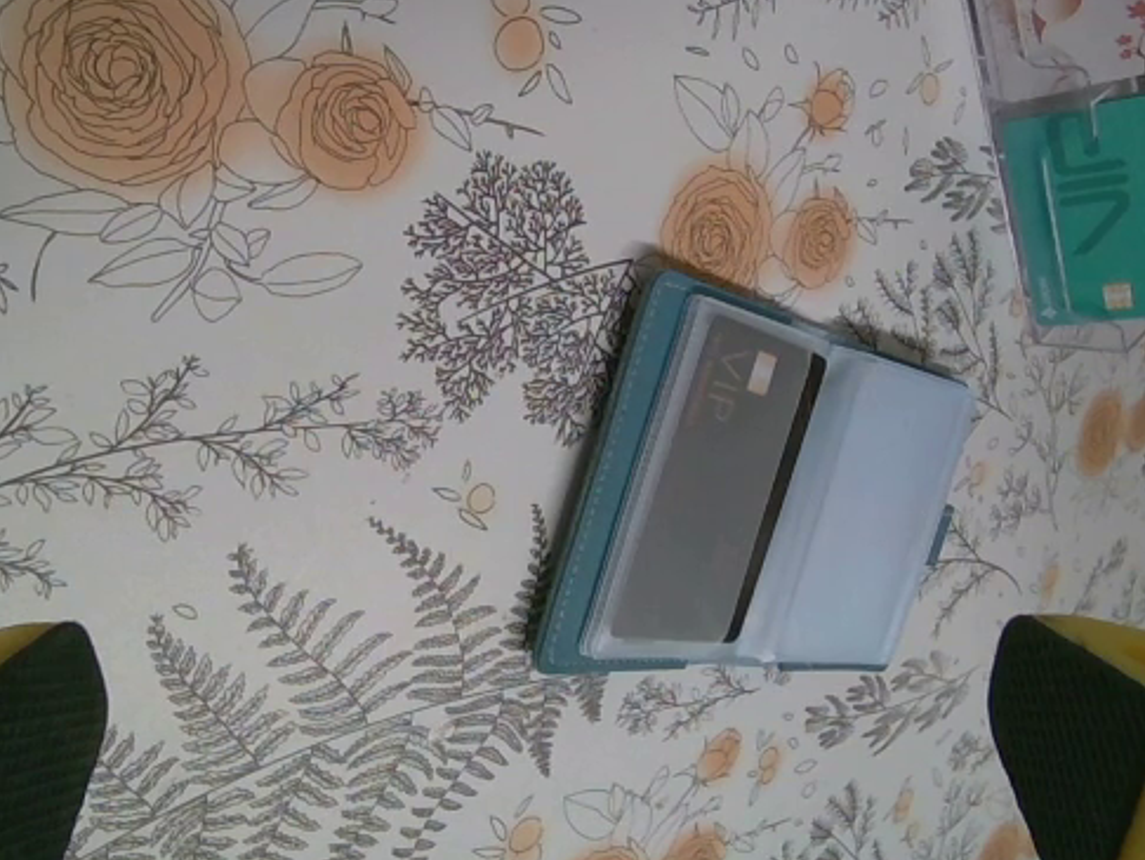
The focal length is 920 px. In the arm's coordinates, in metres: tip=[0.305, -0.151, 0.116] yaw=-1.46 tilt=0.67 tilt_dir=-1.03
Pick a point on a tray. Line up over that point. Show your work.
Tray: pixel (990, 69)
Spot straight below the gripper: (229, 426)
Error right in the image ≈ 0.244 m
Error up in the image ≈ 0.074 m
Image right, in the arm's axes = (cos(yaw), sin(yaw)) = (cos(-1.46), sin(-1.46)) = (0.111, -0.994)
Image up, in the arm's axes = (-sin(yaw), cos(yaw)) = (0.994, 0.111)
Move = error right × image right + error up × image up = 0.244 × (0.111, -0.994) + 0.074 × (0.994, 0.111) = (0.101, -0.234) m
New position = tip + move = (0.305, -0.151) + (0.101, -0.234) = (0.406, -0.385) m
Distance to move = √(0.101² + (-0.234)²) = 0.255 m
Already lined up (within 0.02 m)? 0.255 ≥ 0.02, so no
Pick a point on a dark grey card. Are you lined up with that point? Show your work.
Dark grey card: pixel (707, 503)
Spot straight below the gripper: (229, 426)
Error right in the image ≈ 0.118 m
Error up in the image ≈ -0.041 m
Image right, in the arm's axes = (cos(yaw), sin(yaw)) = (cos(-1.46), sin(-1.46)) = (0.111, -0.994)
Image up, in the arm's axes = (-sin(yaw), cos(yaw)) = (0.994, 0.111)
Move = error right × image right + error up × image up = 0.118 × (0.111, -0.994) + (-0.041) × (0.994, 0.111) = (-0.028, -0.122) m
New position = tip + move = (0.305, -0.151) + (-0.028, -0.122) = (0.277, -0.273) m
Distance to move = √((-0.028)² + (-0.122)²) = 0.125 m
Lined up (within 0.02 m)? 0.125 ≥ 0.02, so no
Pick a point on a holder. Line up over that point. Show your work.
Holder: pixel (755, 479)
Spot straight below the gripper: (229, 426)
Error right in the image ≈ 0.136 m
Error up in the image ≈ -0.039 m
Image right, in the arm's axes = (cos(yaw), sin(yaw)) = (cos(-1.46), sin(-1.46)) = (0.111, -0.994)
Image up, in the arm's axes = (-sin(yaw), cos(yaw)) = (0.994, 0.111)
Move = error right × image right + error up × image up = 0.136 × (0.111, -0.994) + (-0.039) × (0.994, 0.111) = (-0.024, -0.140) m
New position = tip + move = (0.305, -0.151) + (-0.024, -0.140) = (0.281, -0.291) m
Distance to move = √((-0.024)² + (-0.140)²) = 0.142 m
Already lined up (within 0.02 m)? 0.142 ≥ 0.02, so no
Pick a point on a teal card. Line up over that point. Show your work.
Teal card: pixel (1120, 222)
Spot straight below the gripper: (229, 426)
Error right in the image ≈ 0.284 m
Error up in the image ≈ 0.024 m
Image right, in the arm's axes = (cos(yaw), sin(yaw)) = (cos(-1.46), sin(-1.46)) = (0.111, -0.994)
Image up, in the arm's axes = (-sin(yaw), cos(yaw)) = (0.994, 0.111)
Move = error right × image right + error up × image up = 0.284 × (0.111, -0.994) + 0.024 × (0.994, 0.111) = (0.055, -0.280) m
New position = tip + move = (0.305, -0.151) + (0.055, -0.280) = (0.360, -0.431) m
Distance to move = √(0.055² + (-0.280)²) = 0.285 m
Already lined up (within 0.02 m)? 0.285 ≥ 0.02, so no
